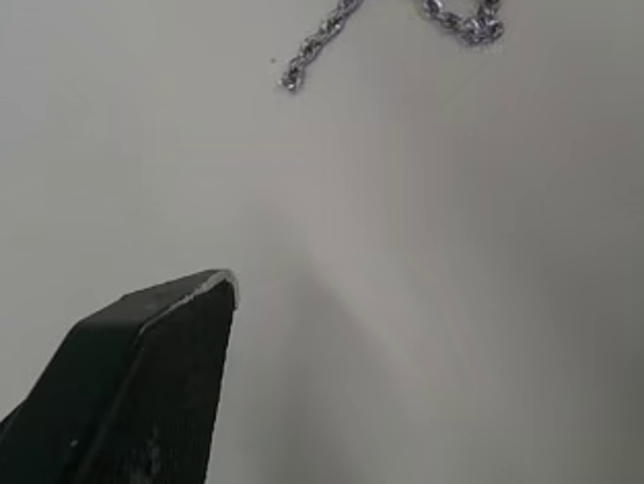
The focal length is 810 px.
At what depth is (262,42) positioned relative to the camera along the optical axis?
14.1cm

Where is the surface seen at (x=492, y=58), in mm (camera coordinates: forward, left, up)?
(129, -28, 30)

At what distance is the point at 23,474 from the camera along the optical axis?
63 millimetres

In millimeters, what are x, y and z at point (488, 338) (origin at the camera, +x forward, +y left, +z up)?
(122, -25, -15)

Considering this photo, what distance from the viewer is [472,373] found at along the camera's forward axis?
0.122 metres

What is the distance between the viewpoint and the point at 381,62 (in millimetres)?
134

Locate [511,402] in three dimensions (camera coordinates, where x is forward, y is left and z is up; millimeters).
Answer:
(120, -28, -24)

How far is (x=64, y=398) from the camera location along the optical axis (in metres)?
0.069

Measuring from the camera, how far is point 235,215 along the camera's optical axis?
0.450 feet

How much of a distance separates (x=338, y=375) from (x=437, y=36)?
57mm

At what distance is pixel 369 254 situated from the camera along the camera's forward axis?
5.10 inches

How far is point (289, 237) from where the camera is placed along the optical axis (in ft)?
0.439

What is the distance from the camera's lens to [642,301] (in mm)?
115
